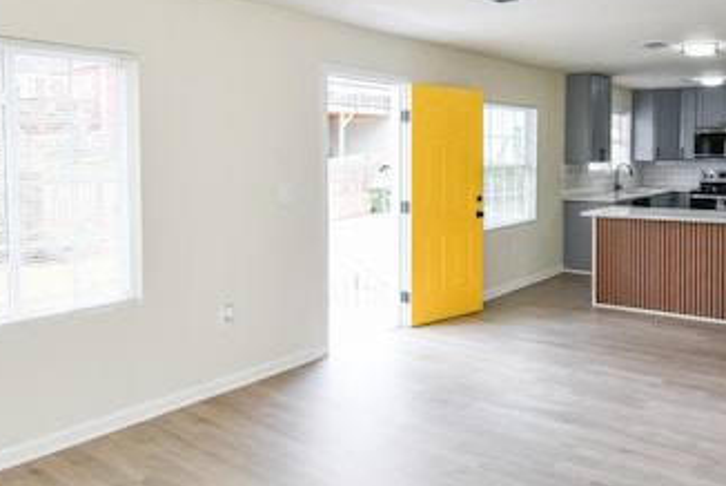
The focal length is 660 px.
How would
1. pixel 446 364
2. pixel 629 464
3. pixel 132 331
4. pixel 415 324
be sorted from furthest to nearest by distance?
1. pixel 415 324
2. pixel 446 364
3. pixel 132 331
4. pixel 629 464

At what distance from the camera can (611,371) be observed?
14.6 feet

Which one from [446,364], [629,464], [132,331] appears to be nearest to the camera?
[629,464]

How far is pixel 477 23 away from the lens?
15.4 ft

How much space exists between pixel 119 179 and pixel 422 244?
8.68 ft

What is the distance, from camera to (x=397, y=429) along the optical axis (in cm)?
370

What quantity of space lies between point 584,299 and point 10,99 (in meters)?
5.24

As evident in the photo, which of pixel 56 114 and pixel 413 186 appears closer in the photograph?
pixel 56 114

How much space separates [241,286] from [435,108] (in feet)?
7.61

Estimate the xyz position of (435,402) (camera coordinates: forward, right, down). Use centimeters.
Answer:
(404, 45, 93)

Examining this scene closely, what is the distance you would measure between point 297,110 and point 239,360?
5.55ft

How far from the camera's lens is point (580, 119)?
25.0ft

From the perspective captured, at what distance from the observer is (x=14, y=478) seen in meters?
3.36

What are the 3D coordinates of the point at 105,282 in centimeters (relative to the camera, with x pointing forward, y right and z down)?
(383, -138, 19)

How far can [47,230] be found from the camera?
356 cm

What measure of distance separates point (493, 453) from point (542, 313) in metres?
2.90

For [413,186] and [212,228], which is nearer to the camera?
[212,228]

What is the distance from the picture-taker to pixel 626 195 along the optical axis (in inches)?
318

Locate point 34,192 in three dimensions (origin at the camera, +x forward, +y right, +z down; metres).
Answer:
(3.48, -1.62, -0.27)

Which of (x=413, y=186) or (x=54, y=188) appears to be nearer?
(x=54, y=188)

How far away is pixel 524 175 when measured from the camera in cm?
733

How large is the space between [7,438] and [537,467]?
2513mm

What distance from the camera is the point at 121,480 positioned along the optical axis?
10.8 feet
